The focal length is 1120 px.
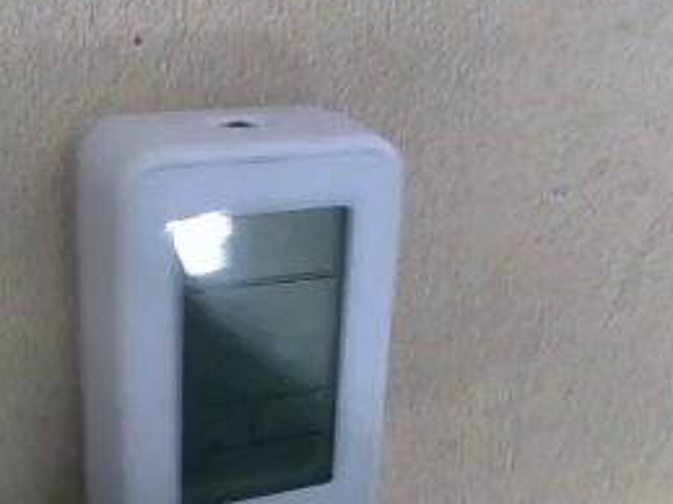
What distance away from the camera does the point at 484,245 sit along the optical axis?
17.2cm

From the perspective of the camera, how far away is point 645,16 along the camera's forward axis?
0.17m

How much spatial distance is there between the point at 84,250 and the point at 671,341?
0.11 metres

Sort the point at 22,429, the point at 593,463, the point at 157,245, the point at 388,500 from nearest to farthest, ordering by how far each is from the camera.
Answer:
the point at 157,245, the point at 22,429, the point at 388,500, the point at 593,463

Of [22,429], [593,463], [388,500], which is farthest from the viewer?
[593,463]

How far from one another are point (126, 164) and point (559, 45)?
0.245 ft

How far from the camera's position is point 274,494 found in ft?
0.46

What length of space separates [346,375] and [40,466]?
0.144 feet

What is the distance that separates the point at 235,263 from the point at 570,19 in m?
0.07

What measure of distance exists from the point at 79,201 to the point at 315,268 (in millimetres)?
30

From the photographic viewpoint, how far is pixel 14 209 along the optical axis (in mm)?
135

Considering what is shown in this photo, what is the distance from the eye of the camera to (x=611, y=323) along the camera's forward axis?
7.48 inches

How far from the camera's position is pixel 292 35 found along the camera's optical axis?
147mm

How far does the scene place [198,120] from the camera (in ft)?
0.45

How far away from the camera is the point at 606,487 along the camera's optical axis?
0.663 feet

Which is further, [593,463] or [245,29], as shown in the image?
[593,463]

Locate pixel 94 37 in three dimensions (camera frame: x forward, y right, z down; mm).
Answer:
(134, -29, -25)

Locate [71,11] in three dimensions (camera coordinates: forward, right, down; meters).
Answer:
(0.132, -0.031, -0.028)

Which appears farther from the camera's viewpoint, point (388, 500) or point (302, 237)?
point (388, 500)

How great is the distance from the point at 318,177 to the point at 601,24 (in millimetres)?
62

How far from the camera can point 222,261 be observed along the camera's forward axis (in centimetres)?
12.8

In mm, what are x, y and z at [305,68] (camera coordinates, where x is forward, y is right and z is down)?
(149, -4, -24)

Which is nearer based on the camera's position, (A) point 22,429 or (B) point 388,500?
(A) point 22,429
